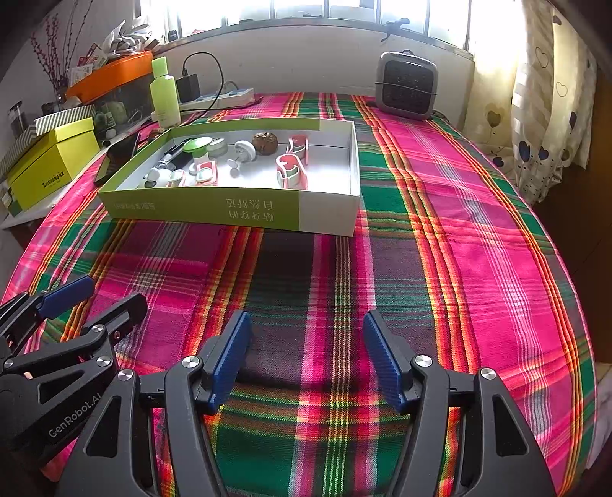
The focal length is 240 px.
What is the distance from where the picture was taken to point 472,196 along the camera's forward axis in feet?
0.654

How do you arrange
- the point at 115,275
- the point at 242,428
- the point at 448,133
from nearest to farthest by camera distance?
the point at 242,428
the point at 115,275
the point at 448,133

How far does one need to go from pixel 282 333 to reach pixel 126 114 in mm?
704

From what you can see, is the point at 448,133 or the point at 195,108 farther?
the point at 195,108

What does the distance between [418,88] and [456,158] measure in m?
0.175

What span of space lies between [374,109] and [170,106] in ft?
1.317

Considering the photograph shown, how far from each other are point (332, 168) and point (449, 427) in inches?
9.09

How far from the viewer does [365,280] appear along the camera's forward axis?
5.61 inches

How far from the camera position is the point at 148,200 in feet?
0.527

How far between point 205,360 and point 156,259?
11.7cm

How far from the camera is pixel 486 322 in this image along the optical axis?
117mm

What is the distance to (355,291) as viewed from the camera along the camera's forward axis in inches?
5.44

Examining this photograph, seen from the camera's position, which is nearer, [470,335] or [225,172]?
[470,335]

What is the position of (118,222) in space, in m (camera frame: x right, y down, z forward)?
(-0.190, -0.035, 0.184)

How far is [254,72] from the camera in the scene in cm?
49.3

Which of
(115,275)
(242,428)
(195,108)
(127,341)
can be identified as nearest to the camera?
(242,428)

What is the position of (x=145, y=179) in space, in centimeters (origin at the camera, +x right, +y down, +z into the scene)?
(-15.6, -7.6, 18.5)

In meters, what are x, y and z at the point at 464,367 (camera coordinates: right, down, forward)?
(0.093, 0.064, 0.101)

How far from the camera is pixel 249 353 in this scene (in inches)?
4.50

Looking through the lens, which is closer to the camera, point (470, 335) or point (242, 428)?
point (242, 428)

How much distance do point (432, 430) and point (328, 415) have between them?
6.3 centimetres

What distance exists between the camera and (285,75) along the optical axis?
0.500 m

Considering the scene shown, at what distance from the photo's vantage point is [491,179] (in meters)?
0.239
